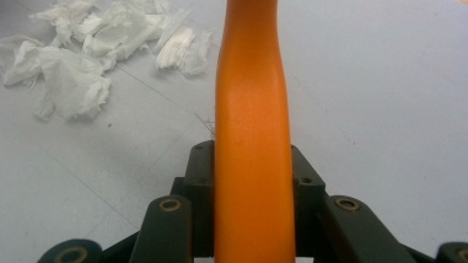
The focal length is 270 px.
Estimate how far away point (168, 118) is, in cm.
21.4
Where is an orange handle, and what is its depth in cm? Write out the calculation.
Pixel: (253, 178)
Opposite edges: (216, 147), (290, 147)
Size in pixels = 290 - 216 = 74 px
Real size: about 2.2 cm
Depth = focal length * real size / size in pixels = 270 * 2.2 / 74 = 8.0 cm
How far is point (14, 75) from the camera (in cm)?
21.5
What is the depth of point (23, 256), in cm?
16.4
